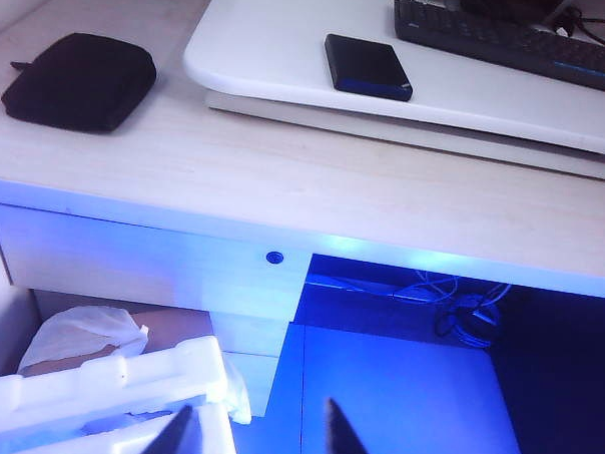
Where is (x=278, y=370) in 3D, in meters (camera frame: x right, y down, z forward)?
(-0.056, 0.342, 1.084)

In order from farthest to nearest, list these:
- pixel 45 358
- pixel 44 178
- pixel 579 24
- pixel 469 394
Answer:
pixel 469 394 > pixel 579 24 > pixel 45 358 > pixel 44 178

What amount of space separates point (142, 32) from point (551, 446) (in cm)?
110.4

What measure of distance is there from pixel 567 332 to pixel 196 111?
3.086 feet

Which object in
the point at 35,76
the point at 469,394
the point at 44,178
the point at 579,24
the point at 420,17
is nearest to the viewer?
the point at 44,178

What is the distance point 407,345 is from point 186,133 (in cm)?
95.5

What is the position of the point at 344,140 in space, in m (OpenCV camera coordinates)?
(0.046, -0.094, 0.498)

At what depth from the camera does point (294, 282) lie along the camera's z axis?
0.614 m

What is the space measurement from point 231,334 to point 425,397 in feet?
1.946

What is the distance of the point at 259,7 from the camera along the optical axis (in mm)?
593

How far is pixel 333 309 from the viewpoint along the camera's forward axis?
1.255 m

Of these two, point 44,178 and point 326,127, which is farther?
point 326,127

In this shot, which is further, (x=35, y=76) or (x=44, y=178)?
(x=35, y=76)

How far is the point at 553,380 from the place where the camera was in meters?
1.015

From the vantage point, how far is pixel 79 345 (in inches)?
22.97

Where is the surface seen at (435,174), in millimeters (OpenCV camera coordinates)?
(141, -55, 481)

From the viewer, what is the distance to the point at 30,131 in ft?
1.313

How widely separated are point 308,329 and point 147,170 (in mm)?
868

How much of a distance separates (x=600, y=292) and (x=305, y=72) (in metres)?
0.353

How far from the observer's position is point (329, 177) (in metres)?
0.441

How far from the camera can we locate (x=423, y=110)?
46.5 cm

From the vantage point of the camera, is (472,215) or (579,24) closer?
(472,215)

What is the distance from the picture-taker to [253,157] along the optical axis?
1.445 ft
